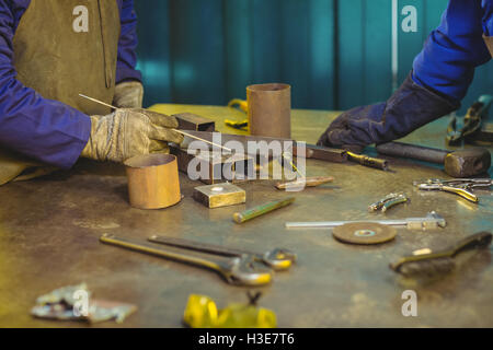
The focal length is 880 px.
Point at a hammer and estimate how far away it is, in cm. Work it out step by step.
Position in the image: (443, 156)
Endpoints: (377, 147), (490, 165)
Size in the image = sqrt((490 - 377)**2 + (165 - 147)**2) = 114 px
Actual size ~ 22.6 cm
Distance from the camera = focal length * actual size / size in the image = 880 * 22.6 / 114 = 174.5 cm
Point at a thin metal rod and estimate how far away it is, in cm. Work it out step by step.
Position in the image: (172, 129)
Endpoints: (79, 94), (231, 151)
Size in the image = sqrt((231 - 79)**2 + (151 - 94)**2) = 162 px
Actual size ~ 32.7 cm
Distance from the camera = focal length * actual size / size in the image = 880 * 32.7 / 162 = 177.6 cm
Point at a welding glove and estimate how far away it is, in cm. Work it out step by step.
Position in the image: (388, 117)
Endpoints: (318, 141), (458, 102)
Size in the image = sqrt((458 - 318)**2 + (141 - 102)**2) = 145 px
Actual size ~ 31.9 cm
Distance from the camera = focal length * actual size / size in the image = 880 * 31.9 / 145 = 193.6 cm
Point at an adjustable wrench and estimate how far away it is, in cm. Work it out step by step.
Position in the image: (205, 260)
Endpoints: (100, 238), (271, 278)
Size in the image = sqrt((271 - 100)**2 + (278 - 238)**2) = 176 px
Actual size ~ 26.5 cm
Distance from the camera = focal length * actual size / size in the image = 880 * 26.5 / 176 = 132.5 cm
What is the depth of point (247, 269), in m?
1.33
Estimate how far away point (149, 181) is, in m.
1.59
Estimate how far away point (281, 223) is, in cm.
151.9
